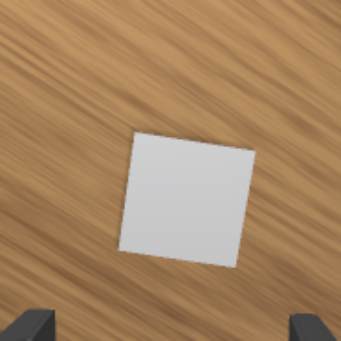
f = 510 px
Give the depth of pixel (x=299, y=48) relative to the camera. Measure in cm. It's roughly 36.3 centimetres from the lens.
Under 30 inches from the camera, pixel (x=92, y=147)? yes
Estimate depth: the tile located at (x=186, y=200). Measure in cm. Close to 37.4 centimetres.
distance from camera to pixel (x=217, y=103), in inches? Looks like 14.5 inches.
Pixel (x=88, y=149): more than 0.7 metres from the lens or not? no
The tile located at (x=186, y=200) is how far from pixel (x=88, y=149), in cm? That's roughly 8.0 centimetres.
